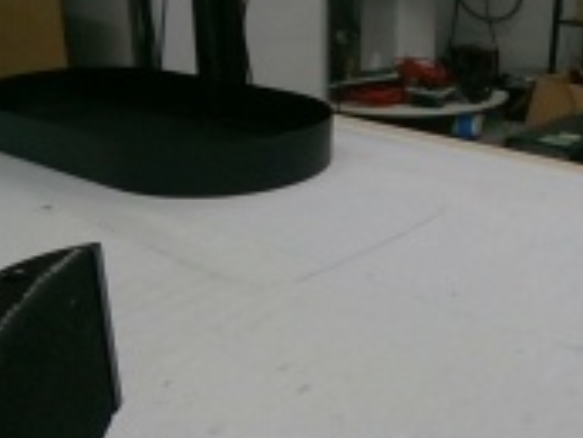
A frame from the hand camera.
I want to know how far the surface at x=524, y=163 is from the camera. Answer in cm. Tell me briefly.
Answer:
Around 45.4 centimetres.
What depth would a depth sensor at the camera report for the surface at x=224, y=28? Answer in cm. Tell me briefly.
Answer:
Looks like 55.2 centimetres.
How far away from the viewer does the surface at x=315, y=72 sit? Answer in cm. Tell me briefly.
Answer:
Approximately 209.8 centimetres.
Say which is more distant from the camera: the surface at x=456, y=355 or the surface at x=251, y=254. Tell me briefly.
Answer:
The surface at x=251, y=254, it's more distant.
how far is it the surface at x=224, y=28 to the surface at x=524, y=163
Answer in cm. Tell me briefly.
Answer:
Best guess: 24.2 centimetres.
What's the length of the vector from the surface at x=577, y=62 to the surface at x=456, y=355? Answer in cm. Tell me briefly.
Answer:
Roughly 321.3 centimetres in a straight line.
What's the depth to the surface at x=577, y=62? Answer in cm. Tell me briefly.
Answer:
Estimated at 313.1 centimetres.
